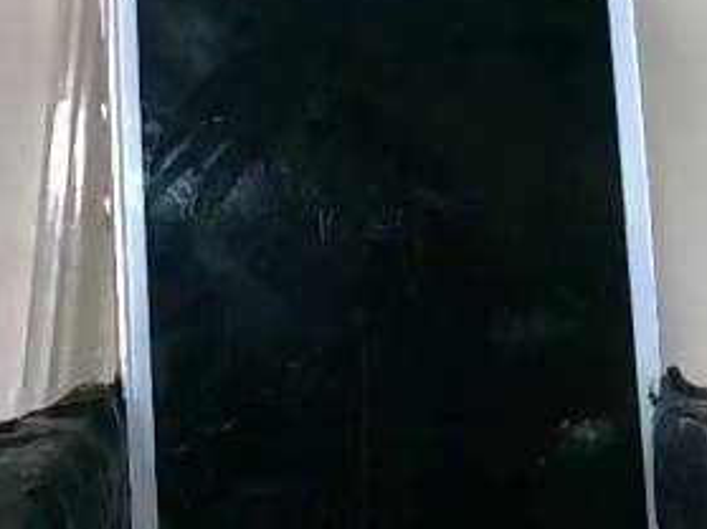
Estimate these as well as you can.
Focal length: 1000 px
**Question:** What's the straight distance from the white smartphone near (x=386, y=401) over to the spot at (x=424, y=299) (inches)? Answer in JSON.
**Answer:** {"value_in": 0.4}

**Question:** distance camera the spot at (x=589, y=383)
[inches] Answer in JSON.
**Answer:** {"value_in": 4.0}

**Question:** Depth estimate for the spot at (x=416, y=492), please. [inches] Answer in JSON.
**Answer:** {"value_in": 3.8}

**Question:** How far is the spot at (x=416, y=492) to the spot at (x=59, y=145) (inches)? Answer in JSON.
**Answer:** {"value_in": 2.1}

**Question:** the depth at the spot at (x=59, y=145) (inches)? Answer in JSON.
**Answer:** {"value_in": 4.3}

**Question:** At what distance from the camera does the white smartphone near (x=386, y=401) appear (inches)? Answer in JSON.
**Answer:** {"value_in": 3.8}

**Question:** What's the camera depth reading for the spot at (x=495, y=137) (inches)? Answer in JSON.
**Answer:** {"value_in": 4.1}

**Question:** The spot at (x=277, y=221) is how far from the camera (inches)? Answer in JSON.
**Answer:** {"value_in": 3.9}

